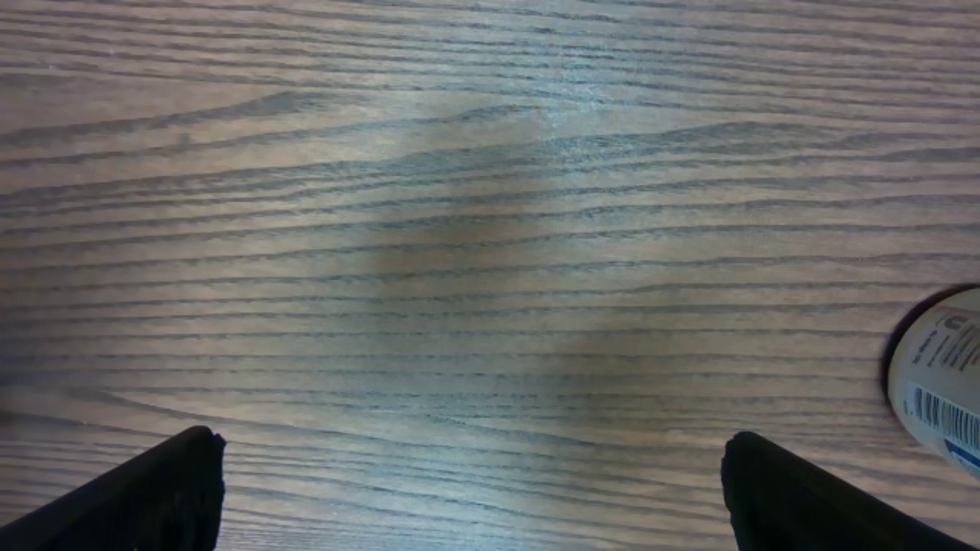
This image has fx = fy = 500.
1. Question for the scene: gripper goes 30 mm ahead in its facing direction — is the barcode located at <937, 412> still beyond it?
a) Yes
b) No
a) Yes
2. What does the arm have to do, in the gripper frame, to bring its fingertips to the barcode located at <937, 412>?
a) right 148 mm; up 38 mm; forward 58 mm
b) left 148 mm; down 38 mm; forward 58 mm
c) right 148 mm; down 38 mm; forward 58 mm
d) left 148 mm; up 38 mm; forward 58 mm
c) right 148 mm; down 38 mm; forward 58 mm
